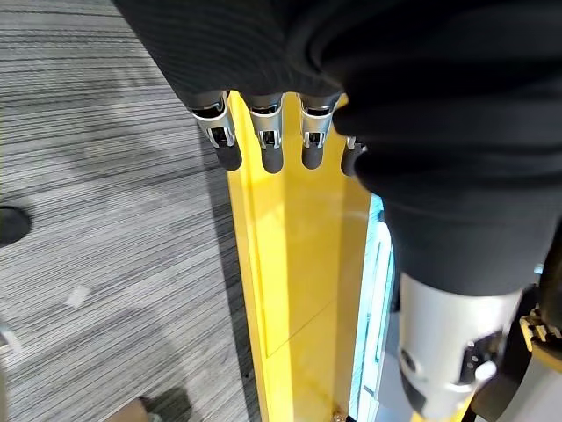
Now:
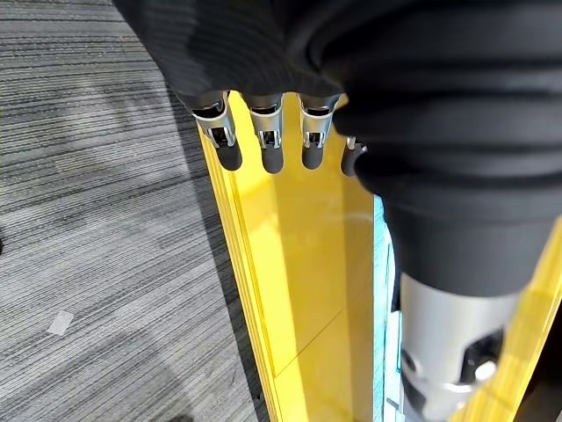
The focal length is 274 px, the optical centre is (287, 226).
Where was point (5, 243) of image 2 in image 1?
[35, 220]
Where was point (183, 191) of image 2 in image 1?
[196, 181]
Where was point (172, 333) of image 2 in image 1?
[175, 312]
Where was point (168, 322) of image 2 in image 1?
[172, 301]
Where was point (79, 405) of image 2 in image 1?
[86, 372]
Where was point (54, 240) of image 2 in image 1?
[78, 220]
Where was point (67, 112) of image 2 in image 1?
[99, 102]
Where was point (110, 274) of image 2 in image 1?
[125, 254]
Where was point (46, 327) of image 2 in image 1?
[63, 299]
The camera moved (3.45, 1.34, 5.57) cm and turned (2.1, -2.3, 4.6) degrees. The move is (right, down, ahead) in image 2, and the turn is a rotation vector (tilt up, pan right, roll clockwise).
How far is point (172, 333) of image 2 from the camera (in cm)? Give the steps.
In image 1: (175, 312)
Lens distortion: small
With the camera's turn undone = (175, 312) rotated by (-2.1, 2.3, -4.6) degrees = (194, 330)
Shift in x = 194 - 172 = 22 px
Pixels from centre = 194 - 287 = -93 px
Depth = (focal length · move right - pixels from centre · move ahead) / shift = (274 · 3.45 - (-93) · 5.57) / 22 = (945.3 - (-518.01)) / 22 = 1463.31 / 22 = 66.5 cm
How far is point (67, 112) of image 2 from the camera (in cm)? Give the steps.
In image 1: (99, 102)
Lens distortion: small
With the camera's turn undone = (99, 102) rotated by (-2.1, 2.3, -4.6) degrees = (109, 131)
Shift in x = 109 - 67 = 42 px
Pixels from centre = 109 - 287 = -178 px
Depth = (focal length · move right - pixels from centre · move ahead) / shift = (274 · 3.45 - (-178) · 5.57) / 42 = (945.3 - (-991.46)) / 42 = 1936.76 / 42 = 46.1 cm
